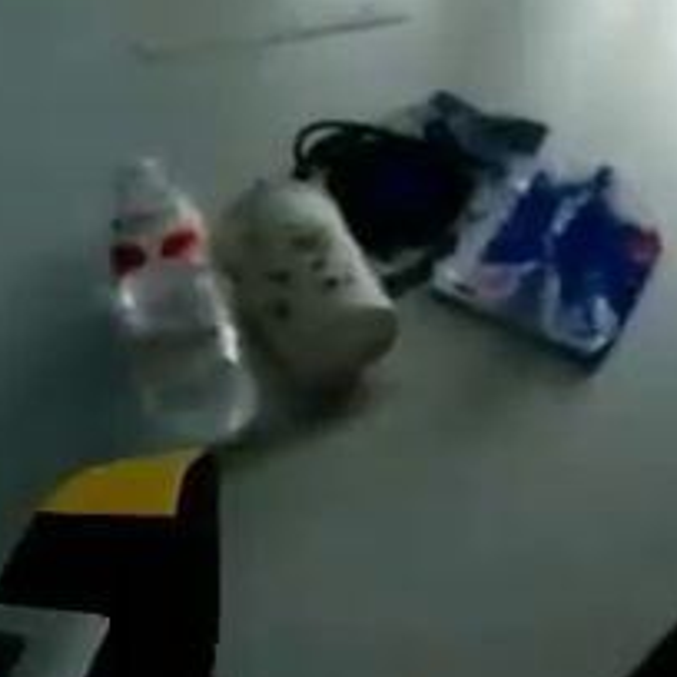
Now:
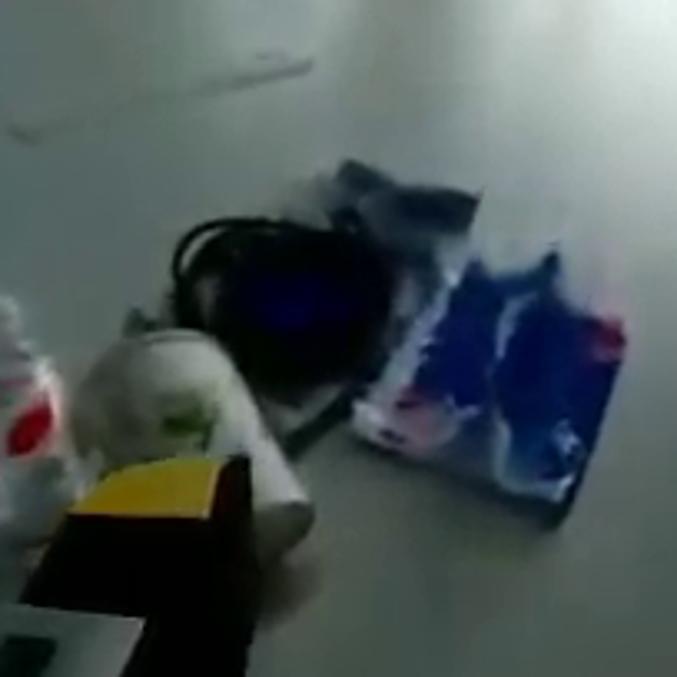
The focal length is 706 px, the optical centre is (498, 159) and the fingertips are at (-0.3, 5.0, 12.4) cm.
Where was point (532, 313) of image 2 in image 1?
[584, 210]
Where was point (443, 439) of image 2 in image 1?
[505, 293]
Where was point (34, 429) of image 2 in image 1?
[181, 244]
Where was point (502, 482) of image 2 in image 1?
[550, 333]
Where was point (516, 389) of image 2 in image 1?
[566, 265]
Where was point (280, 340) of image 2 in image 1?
[377, 213]
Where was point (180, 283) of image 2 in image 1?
[299, 163]
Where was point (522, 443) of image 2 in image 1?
[568, 306]
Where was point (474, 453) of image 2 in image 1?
[529, 308]
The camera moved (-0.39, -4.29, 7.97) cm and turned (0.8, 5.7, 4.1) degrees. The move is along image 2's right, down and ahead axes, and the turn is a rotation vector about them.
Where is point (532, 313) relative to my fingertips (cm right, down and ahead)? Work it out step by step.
Match in image 1: (584, 210)
Lens distortion: small
Without the rotation = (584, 210) rotated by (-0.8, -5.7, -4.1) degrees = (517, 216)
Parallax in y = 216 − 313 = -97 px
Pixels from centre = 216 − 159 = 57 px
Depth = (focal length × move down − pixels from centre × move ahead) / parallax = (706 × (-4.29) − 57 × 7.97) / (-97) = (-3028.74 − 454.29) / (-97) = -3483.03 / (-97) = 35.9 cm
Right of the camera ≈ 1.8 cm
Down from the camera ≈ 8.0 cm
Offset = (right, down, depth) − fingertips = (1.8, 8.0, 35.9) − (-0.3, 5.0, 12.4) = (2.1, 3.0, 23.5) cm
Is that point where the fingertips would close? no
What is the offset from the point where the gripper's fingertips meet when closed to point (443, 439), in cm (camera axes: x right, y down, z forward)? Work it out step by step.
Match in image 1: (505, 293)
Lens distortion: too large to triangulate
Estimated depth ≈ 28.1 cm
Right of the camera ≈ -2.3 cm
Down from the camera ≈ 11.8 cm
Offset = (right, down, depth) − fingertips = (-2.3, 11.8, 28.1) − (-0.3, 5.0, 12.4) = (-2.0, 6.8, 15.7) cm
Is that point where the fingertips would close? no
